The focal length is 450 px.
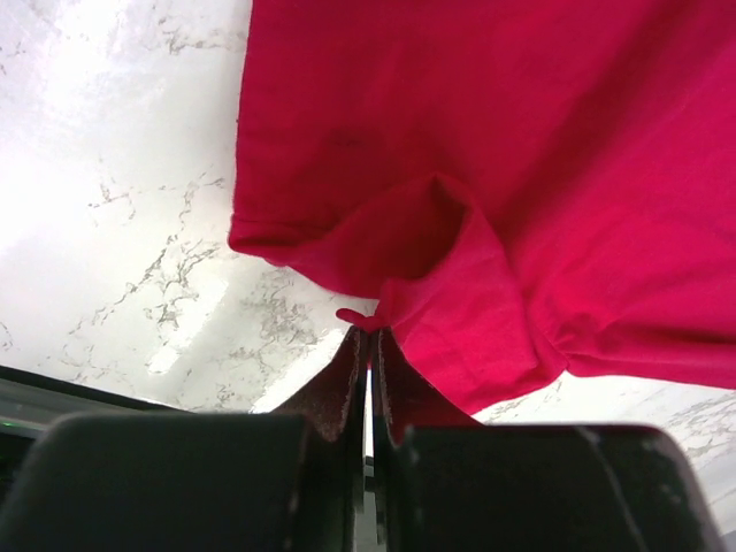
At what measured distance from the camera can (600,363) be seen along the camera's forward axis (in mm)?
249

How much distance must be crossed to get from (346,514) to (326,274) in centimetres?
11.8

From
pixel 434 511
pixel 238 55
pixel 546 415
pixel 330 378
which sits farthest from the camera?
pixel 546 415

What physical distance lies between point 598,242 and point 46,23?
20.6 centimetres

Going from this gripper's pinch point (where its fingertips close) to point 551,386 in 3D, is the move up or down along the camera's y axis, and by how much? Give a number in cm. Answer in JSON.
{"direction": "down", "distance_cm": 4.8}

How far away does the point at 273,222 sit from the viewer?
0.518ft

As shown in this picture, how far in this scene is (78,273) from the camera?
0.160 meters

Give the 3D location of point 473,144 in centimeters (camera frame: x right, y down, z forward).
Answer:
(3.4, -4.7, 15.7)

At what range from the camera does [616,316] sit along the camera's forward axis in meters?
0.230

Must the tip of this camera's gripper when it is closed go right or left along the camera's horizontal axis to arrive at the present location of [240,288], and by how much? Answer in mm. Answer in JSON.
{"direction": "left", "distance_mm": 51}

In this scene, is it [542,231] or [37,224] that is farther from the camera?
[542,231]

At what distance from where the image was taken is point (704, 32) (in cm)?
13.8

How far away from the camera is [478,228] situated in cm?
17.0

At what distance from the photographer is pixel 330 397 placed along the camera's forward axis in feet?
0.282

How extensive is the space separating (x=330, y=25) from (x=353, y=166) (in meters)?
0.044

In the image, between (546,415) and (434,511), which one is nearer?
(434,511)

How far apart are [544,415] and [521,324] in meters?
0.116

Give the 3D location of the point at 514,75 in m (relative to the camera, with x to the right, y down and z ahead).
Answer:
(0.045, -0.065, 0.143)

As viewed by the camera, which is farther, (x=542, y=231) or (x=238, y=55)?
(x=542, y=231)

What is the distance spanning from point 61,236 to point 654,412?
37.6 cm

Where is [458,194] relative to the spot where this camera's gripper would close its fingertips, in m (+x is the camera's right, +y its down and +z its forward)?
(0.032, -0.049, 0.014)

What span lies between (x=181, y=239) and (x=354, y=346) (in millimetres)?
82

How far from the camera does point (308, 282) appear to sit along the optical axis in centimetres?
18.4

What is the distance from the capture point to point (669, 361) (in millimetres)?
255

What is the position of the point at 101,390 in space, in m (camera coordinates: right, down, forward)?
(-0.124, 0.051, 0.202)

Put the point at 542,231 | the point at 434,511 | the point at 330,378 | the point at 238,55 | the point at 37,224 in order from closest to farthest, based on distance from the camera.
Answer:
the point at 434,511 → the point at 330,378 → the point at 238,55 → the point at 37,224 → the point at 542,231

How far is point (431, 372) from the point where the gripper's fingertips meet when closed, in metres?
0.092
